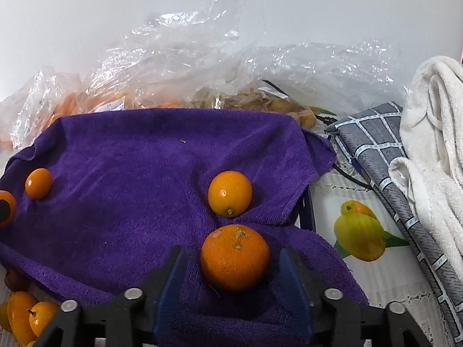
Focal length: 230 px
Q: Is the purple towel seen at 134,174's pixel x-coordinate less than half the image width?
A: yes
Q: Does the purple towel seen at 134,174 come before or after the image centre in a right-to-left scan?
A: after
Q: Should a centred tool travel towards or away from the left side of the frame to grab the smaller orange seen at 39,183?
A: towards
